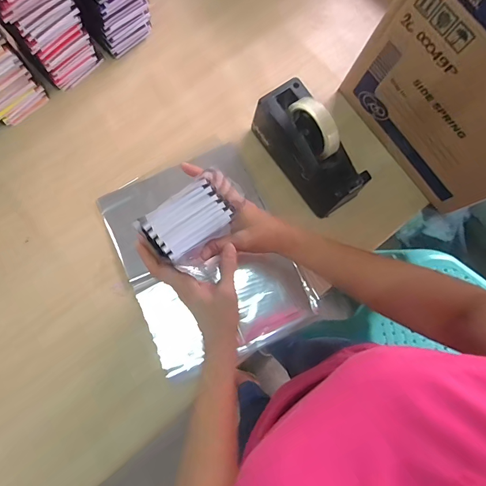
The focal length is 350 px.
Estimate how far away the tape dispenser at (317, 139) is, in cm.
54.6
